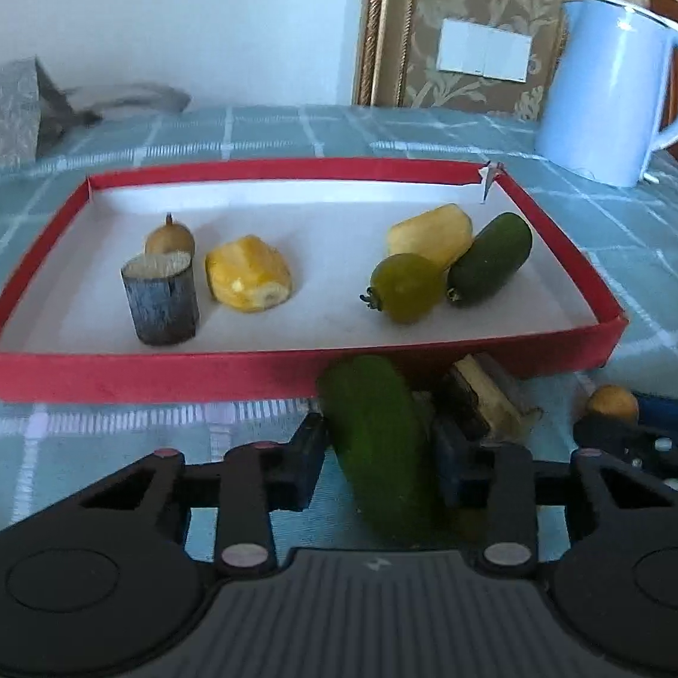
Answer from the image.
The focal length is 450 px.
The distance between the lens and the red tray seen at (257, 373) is 0.17 meters.
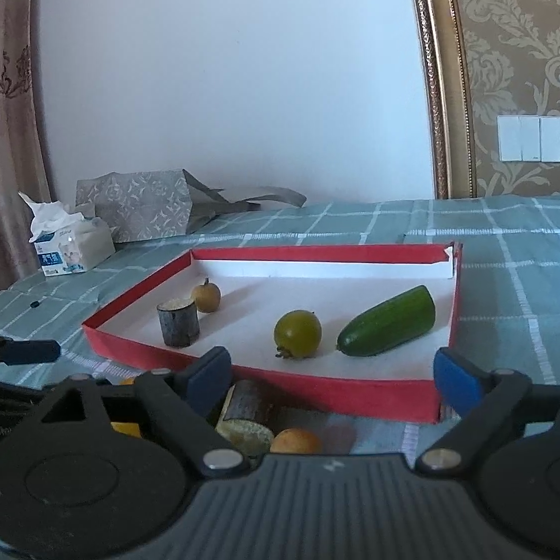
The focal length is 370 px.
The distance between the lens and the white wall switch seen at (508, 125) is 0.62 meters.
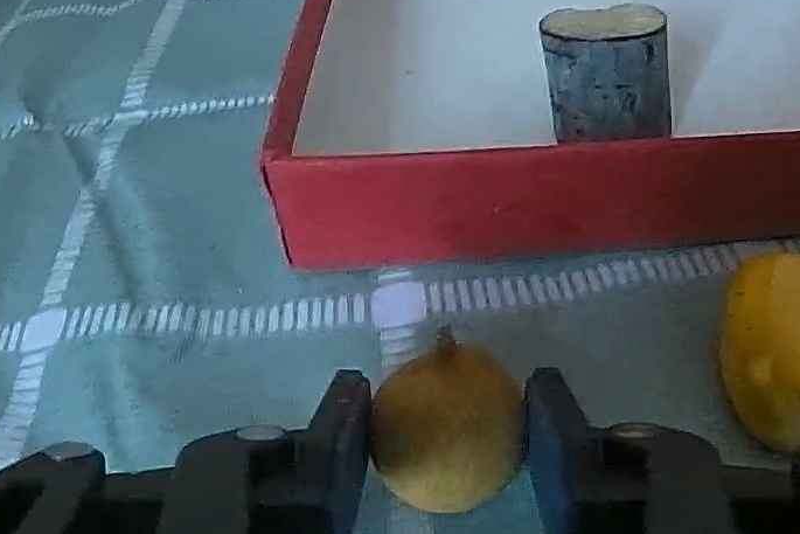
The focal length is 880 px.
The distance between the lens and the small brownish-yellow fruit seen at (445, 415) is 0.14 meters.
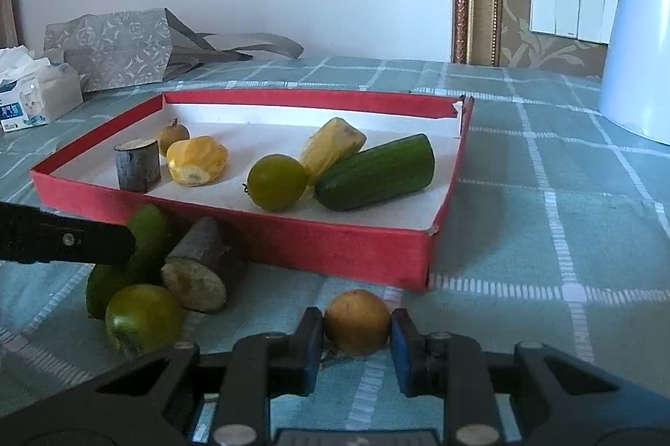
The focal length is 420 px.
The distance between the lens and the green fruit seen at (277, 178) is 0.24 meters.
